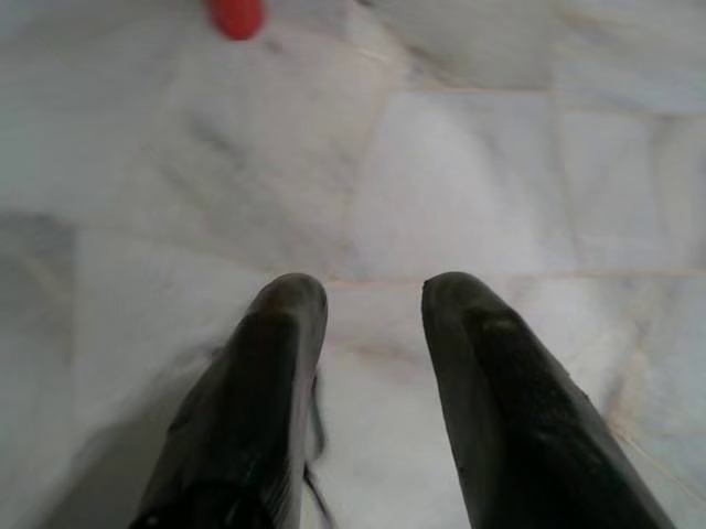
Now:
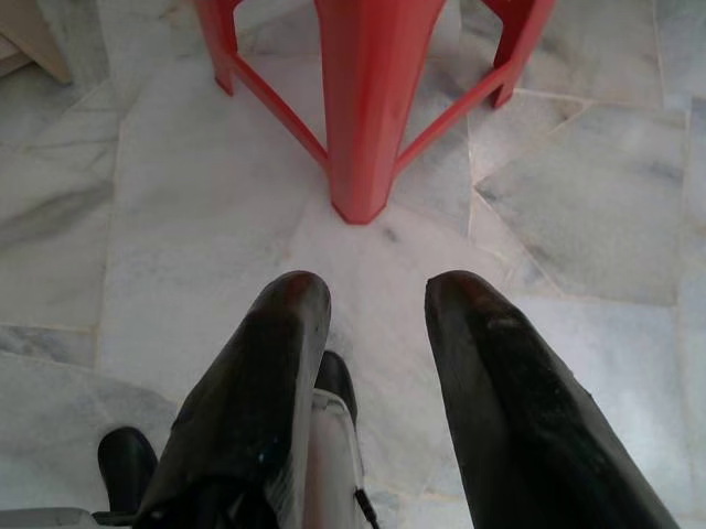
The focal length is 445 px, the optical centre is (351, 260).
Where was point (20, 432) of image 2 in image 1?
out of view
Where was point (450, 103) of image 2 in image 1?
out of view
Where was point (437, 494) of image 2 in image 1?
[345, 274]
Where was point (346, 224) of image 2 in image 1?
[229, 40]
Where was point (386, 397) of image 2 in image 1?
[287, 193]
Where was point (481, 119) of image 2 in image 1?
out of view
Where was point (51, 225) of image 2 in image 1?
out of view
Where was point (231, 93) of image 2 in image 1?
out of view
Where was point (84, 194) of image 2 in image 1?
out of view
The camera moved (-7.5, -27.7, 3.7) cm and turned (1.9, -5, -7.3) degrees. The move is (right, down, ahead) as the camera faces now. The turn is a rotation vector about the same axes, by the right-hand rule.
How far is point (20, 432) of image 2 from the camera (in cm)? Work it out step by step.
Same point in image 1: out of view, so can't triangulate
Depth ≈ 61.8 cm
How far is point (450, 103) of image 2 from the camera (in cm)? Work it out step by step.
Same point in image 1: out of view, so can't triangulate
Depth ≈ 69.2 cm
